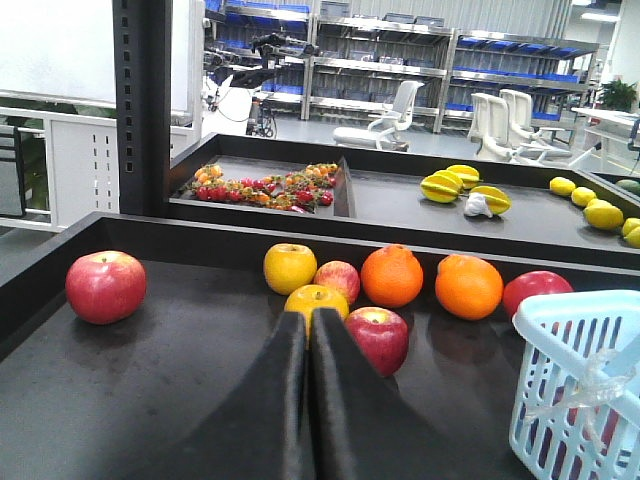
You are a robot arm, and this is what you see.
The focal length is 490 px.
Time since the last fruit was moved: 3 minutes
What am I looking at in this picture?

It shows red, orange and yellow fruit on a dark surface, with more produce in dark trays behind and a light basket at the right.

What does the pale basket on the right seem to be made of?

It looks like plastic.

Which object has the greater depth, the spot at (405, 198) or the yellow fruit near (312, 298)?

the spot at (405, 198)

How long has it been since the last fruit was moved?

It has been 3 minutes.

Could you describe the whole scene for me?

Several round fruits sit in a dark, shallow bin, with a pale basket on the right side. Behind them are more bins holding small red and orange items and some yellow fruit. Farther back there are light-coloured chairs and metal shelving with blue parts in a bright indoor room.

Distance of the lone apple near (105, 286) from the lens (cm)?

roughly 59.8 cm

